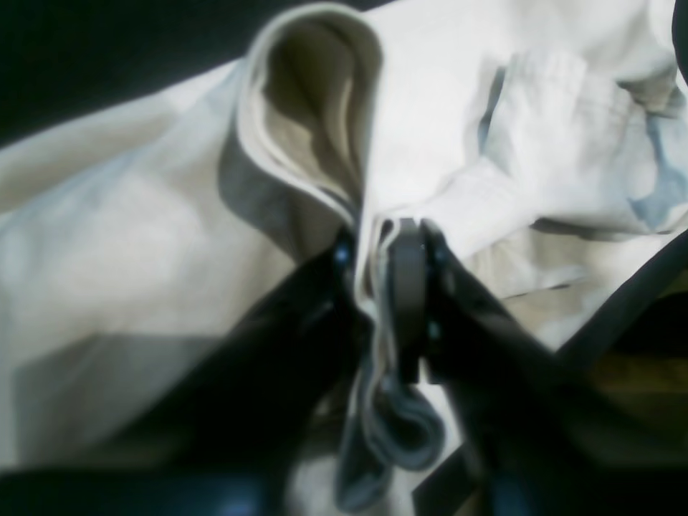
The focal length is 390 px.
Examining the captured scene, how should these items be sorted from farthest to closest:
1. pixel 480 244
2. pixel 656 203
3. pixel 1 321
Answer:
pixel 656 203 → pixel 480 244 → pixel 1 321

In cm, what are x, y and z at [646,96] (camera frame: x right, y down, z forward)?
(18.9, -10.2, 22.4)

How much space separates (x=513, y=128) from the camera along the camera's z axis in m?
0.170

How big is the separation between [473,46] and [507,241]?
94 mm

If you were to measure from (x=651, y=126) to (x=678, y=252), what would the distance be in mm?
99

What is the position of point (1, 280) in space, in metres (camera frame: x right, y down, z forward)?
(-0.093, 0.006, 0.116)

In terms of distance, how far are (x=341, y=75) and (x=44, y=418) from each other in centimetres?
12.7

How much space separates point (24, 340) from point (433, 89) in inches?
6.76

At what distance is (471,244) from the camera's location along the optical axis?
16.4cm

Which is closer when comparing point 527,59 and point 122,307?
point 122,307

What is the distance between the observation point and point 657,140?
0.756ft

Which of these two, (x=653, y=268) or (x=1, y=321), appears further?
(x=653, y=268)

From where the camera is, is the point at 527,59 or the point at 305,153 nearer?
the point at 305,153

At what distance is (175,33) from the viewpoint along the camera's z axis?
0.140 meters

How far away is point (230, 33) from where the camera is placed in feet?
0.476

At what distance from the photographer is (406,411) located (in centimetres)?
9.8

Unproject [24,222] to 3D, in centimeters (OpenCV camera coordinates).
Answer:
(-9.0, -1.0, 12.0)

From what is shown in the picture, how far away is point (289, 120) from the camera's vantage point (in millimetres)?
116

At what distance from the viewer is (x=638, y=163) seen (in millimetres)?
218

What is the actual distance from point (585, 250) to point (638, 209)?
0.038 metres

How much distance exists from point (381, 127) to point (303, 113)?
0.057 metres

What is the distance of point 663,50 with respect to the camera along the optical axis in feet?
0.748

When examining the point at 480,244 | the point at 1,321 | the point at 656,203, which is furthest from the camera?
the point at 656,203
